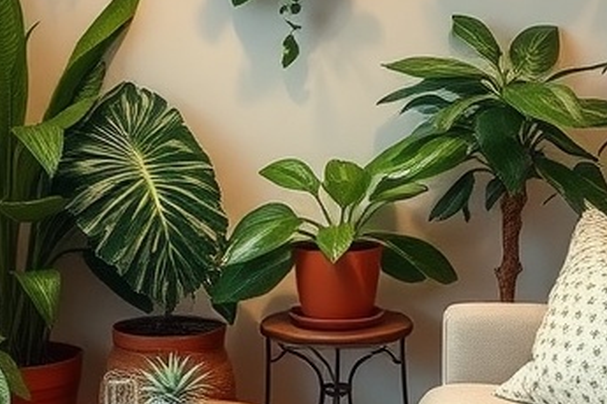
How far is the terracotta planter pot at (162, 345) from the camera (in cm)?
457.4
